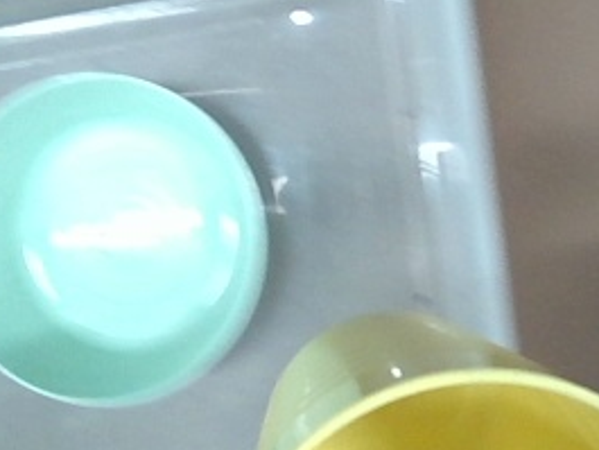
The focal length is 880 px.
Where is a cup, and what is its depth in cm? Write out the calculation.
Location: (102, 213)
Edge pixels: (102, 73), (102, 403)
Span in the image = 403 - 73 = 330 px
Actual span ≈ 13.1 cm
Distance = focal length * actual span / span in the image = 880 * 13.1 / 330 = 34.9 cm
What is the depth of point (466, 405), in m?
0.210
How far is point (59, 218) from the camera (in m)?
0.363
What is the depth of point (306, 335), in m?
0.357
